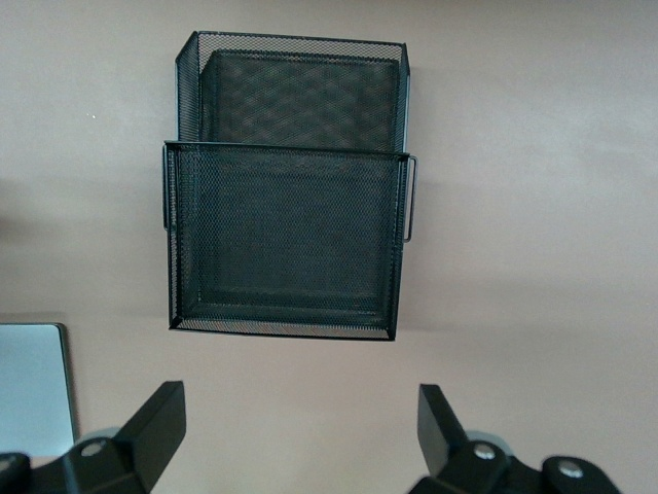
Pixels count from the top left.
In this image, the depth of pixel x=367, y=292 is roughly 56.9 cm.
Measured in 3D, the distance from pixel x=198, y=446 to pixel x=606, y=156 is 73.5 cm.
The distance from the camera to pixel x=295, y=411 is 60.8 cm.
